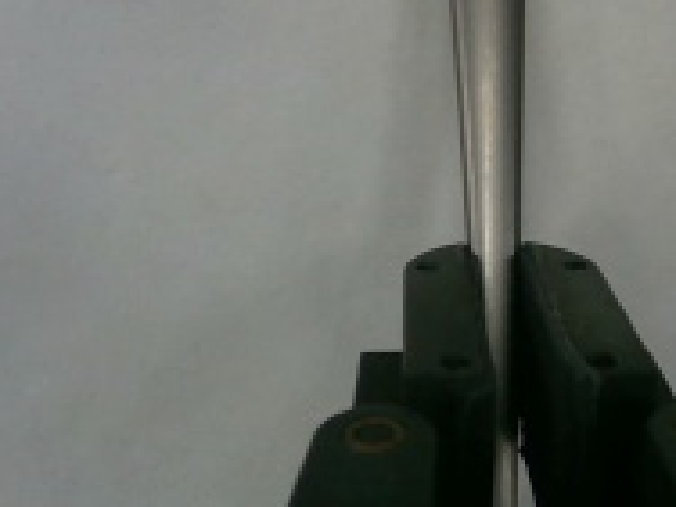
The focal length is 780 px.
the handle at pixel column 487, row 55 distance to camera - 9.8 cm
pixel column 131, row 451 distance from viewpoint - 12.7 cm
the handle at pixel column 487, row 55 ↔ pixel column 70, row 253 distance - 7.2 cm
